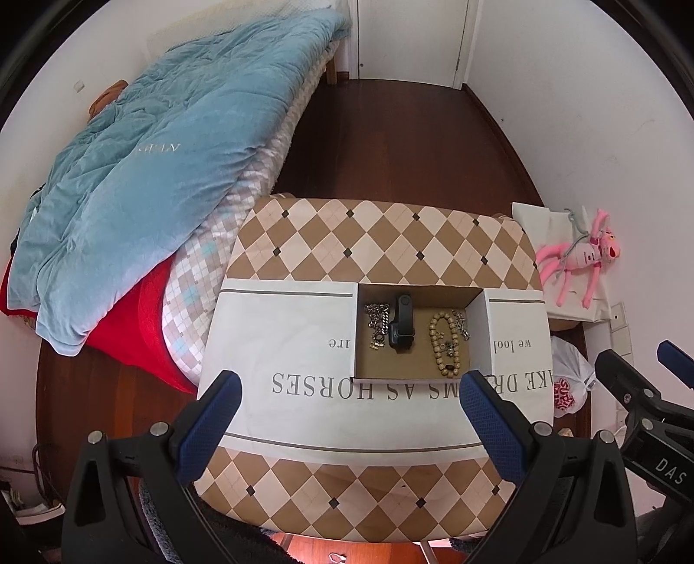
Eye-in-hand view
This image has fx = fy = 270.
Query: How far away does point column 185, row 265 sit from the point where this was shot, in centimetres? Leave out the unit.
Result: 39.4
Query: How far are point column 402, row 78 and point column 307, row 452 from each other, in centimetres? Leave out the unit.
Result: 240.3
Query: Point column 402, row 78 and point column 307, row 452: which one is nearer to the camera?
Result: point column 307, row 452
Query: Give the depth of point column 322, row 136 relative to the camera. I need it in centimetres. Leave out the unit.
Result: 126.1
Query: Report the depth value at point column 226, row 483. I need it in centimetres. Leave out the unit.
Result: 28.8
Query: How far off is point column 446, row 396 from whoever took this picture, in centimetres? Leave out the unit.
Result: 34.0
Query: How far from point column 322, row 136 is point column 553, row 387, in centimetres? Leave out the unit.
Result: 146.2
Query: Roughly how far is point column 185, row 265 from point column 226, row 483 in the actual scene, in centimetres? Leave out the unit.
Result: 35.9
